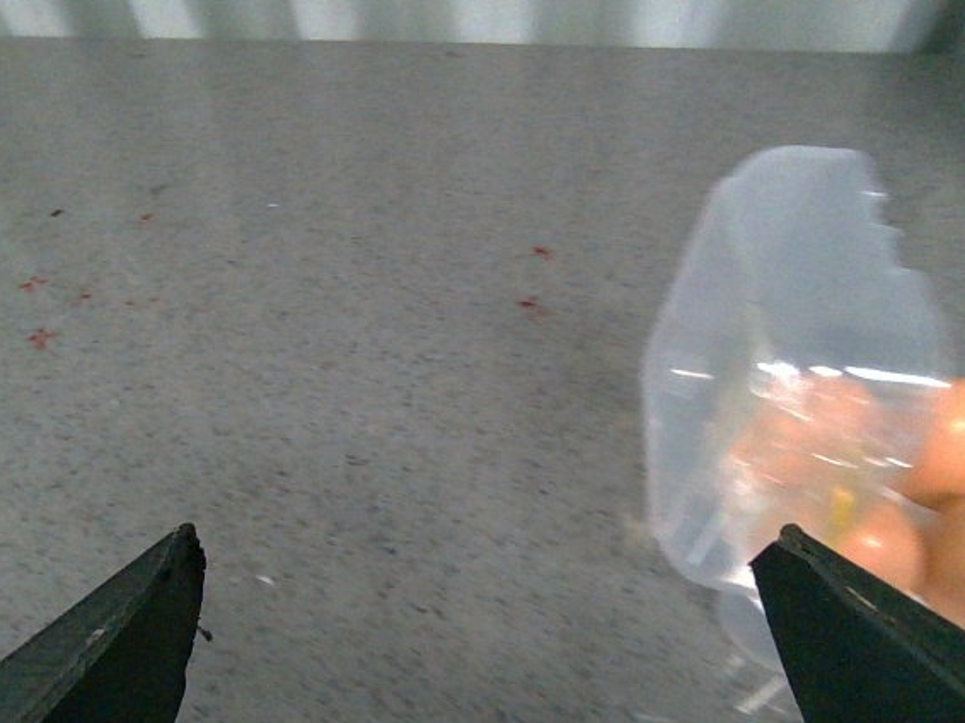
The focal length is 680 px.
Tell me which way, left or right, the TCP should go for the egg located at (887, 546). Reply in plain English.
With the gripper as reference, the egg located at (887, 546) sits to the right.
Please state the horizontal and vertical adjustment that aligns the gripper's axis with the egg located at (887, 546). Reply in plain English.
To center the egg located at (887, 546) on the tool axis, the gripper moves 4.7 in to the right and 2.2 in down.
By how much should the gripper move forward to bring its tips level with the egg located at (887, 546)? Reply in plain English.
To be level with the egg located at (887, 546), the gripper must still advance 2.5 in.
